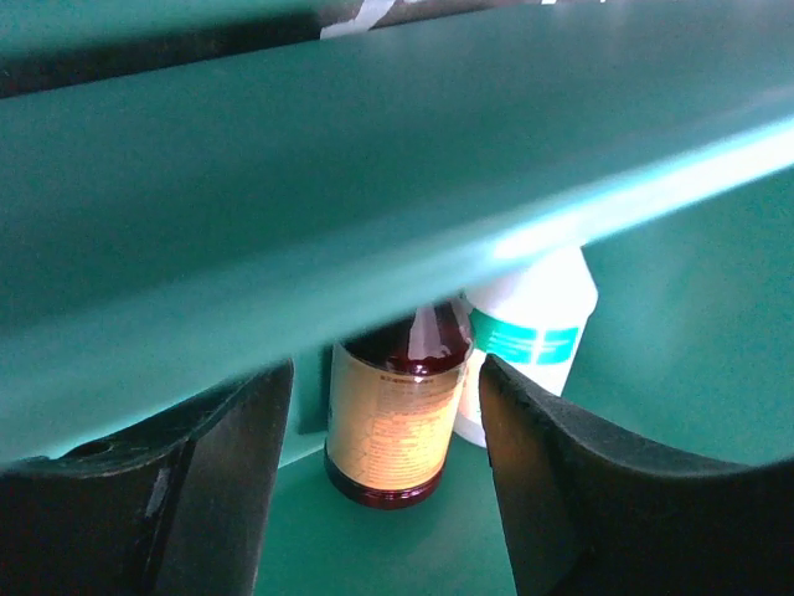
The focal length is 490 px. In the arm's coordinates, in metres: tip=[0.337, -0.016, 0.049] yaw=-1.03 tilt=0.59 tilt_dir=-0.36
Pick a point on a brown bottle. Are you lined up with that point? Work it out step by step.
Brown bottle: pixel (398, 375)
Where the gripper would land: (382, 363)
Gap right in the picture ≈ 0.000 m
Gap up in the picture ≈ 0.002 m
Picture right, in the arm's axes = (cos(yaw), sin(yaw)) = (cos(-1.03), sin(-1.03)) = (0.515, -0.857)
Picture up, in the arm's axes = (-sin(yaw), cos(yaw)) = (0.857, 0.515)
Move = gap right * picture right + gap up * picture up = 0.000 * (0.515, -0.857) + 0.002 * (0.857, 0.515) = (0.002, 0.001) m
Goal = tip + move = (0.337, -0.016) + (0.002, 0.001) = (0.339, -0.015) m
Length of the move = sqrt(0.002^2 + 0.001^2) = 0.002 m
Lined up (within 0.02 m)? 0.002 < 0.02, so yes
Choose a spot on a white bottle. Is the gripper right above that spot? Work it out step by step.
White bottle: pixel (530, 313)
Where the gripper would land: (382, 363)
Gap right in the picture ≈ 0.048 m
Gap up in the picture ≈ 0.010 m
Picture right, in the arm's axes = (cos(yaw), sin(yaw)) = (cos(-1.03), sin(-1.03)) = (0.515, -0.857)
Picture up, in the arm's axes = (-sin(yaw), cos(yaw)) = (0.857, 0.515)
Move = gap right * picture right + gap up * picture up = 0.048 * (0.515, -0.857) + 0.010 * (0.857, 0.515) = (0.033, -0.036) m
Goal = tip + move = (0.337, -0.016) + (0.033, -0.036) = (0.370, -0.052) m
Length of the move = sqrt(0.033^2 + (-0.036)^2) = 0.049 m
Lined up (within 0.02 m)? 0.049 >= 0.02, so no
